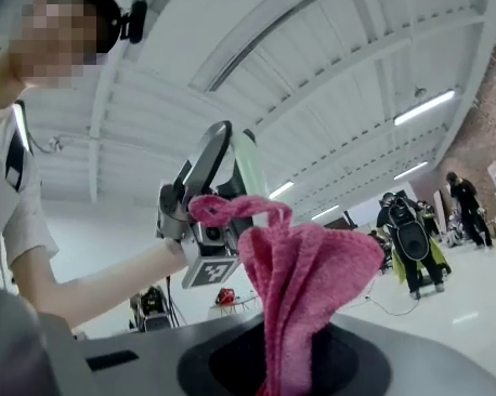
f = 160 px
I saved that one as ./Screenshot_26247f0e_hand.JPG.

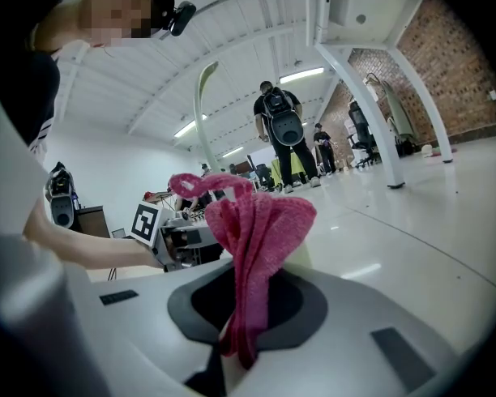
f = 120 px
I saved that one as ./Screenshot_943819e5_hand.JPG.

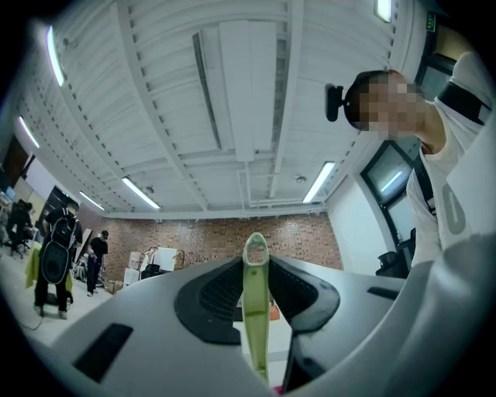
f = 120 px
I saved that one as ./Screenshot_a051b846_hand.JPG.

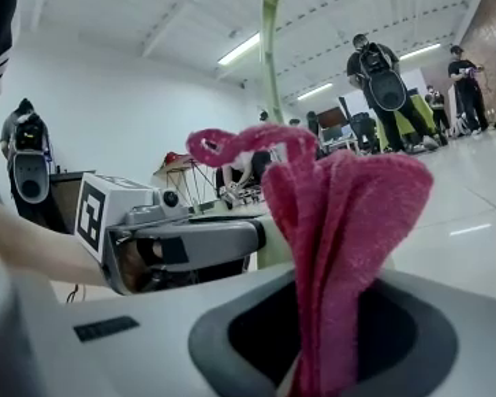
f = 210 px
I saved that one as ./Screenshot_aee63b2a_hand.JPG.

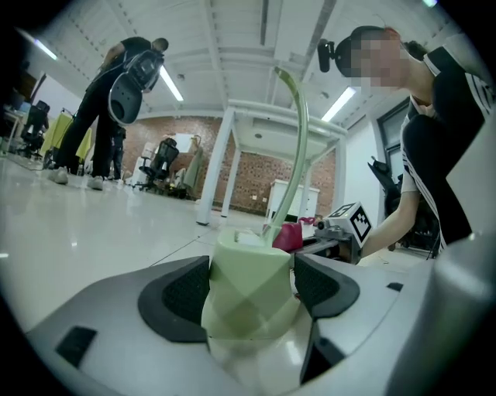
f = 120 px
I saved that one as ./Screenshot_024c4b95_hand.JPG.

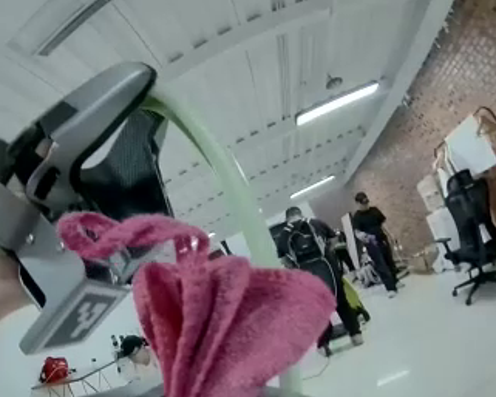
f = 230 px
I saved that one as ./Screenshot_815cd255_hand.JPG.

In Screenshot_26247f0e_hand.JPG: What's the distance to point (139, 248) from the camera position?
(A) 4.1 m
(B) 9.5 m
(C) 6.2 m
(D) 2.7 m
D
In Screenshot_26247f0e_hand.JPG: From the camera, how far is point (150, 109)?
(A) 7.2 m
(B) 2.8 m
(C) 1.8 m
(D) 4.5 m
C
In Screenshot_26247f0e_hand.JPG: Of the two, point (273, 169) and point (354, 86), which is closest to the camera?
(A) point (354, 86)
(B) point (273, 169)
A
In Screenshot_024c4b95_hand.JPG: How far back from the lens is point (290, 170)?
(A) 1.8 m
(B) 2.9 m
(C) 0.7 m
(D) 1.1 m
B
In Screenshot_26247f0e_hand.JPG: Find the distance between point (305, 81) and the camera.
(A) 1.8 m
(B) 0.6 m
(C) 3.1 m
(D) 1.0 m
A
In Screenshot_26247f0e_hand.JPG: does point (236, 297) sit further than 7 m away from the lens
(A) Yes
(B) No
B
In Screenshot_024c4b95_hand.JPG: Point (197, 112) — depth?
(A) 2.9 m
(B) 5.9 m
A
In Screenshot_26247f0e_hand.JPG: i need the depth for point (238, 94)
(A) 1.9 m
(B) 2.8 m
A
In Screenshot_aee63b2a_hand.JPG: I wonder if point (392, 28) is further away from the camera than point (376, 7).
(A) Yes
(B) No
A
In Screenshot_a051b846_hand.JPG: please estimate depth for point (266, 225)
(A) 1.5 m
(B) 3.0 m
B
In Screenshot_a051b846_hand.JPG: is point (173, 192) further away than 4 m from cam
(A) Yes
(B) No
B
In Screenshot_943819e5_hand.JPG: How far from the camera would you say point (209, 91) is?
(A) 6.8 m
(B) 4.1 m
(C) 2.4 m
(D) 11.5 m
C
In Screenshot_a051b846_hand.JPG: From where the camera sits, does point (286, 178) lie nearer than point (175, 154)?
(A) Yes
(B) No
B
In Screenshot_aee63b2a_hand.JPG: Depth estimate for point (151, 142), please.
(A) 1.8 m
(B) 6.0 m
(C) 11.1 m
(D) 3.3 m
D
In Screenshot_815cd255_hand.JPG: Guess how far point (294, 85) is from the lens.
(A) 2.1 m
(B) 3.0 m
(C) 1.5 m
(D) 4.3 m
B
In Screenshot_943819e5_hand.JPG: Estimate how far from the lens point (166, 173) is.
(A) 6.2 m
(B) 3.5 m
B
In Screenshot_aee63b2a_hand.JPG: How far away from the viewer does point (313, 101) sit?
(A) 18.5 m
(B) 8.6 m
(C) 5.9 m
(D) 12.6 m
C
